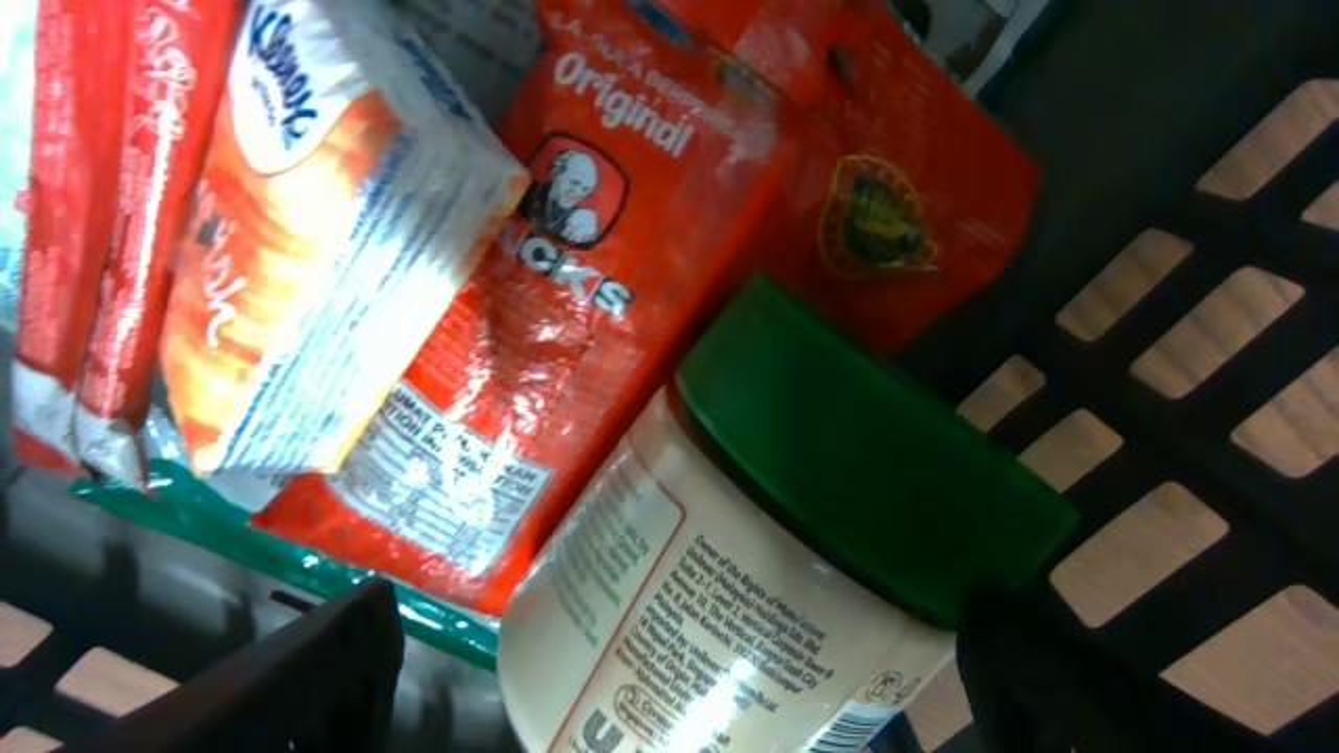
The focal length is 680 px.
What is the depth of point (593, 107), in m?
0.110
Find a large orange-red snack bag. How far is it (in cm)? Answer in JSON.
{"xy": [559, 337], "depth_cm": 12.0}
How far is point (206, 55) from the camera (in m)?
0.104
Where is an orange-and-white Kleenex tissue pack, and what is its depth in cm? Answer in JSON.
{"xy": [365, 185], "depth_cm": 9.4}
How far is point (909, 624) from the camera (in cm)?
9.0
